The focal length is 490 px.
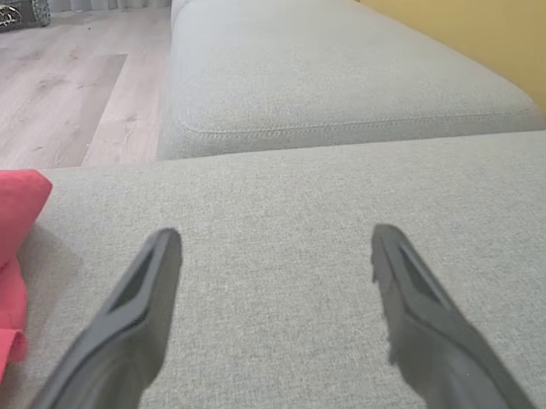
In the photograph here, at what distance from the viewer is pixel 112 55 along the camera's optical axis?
90.91 inches

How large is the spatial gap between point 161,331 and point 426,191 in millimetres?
328

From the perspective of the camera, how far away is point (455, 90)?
2.270 ft

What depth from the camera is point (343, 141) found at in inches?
25.60

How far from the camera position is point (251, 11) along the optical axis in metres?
1.218

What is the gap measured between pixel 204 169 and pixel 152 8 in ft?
11.394

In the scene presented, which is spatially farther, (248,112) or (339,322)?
(248,112)

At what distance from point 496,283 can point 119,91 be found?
178.8 centimetres

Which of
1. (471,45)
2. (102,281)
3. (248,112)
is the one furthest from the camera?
(471,45)

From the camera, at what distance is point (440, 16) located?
1.051 metres

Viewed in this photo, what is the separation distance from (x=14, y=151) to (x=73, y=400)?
1.502m

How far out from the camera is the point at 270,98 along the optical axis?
0.669 metres

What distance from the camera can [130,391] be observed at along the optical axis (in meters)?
0.076

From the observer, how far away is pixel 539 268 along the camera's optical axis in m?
0.295

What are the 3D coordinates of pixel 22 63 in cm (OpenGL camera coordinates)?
(-117.0, 65.9, -223.0)

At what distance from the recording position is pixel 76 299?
28.9 cm

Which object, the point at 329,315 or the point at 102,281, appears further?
the point at 102,281

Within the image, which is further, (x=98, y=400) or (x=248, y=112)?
(x=248, y=112)

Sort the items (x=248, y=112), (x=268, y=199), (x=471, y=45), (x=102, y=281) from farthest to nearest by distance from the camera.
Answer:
(x=471, y=45)
(x=248, y=112)
(x=268, y=199)
(x=102, y=281)

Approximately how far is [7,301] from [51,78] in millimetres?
1976

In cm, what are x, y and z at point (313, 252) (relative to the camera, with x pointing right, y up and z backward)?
(2.6, -3.1, -31.6)

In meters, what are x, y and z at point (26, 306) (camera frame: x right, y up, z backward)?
(-0.141, -0.059, -0.274)

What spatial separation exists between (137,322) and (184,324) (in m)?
0.195
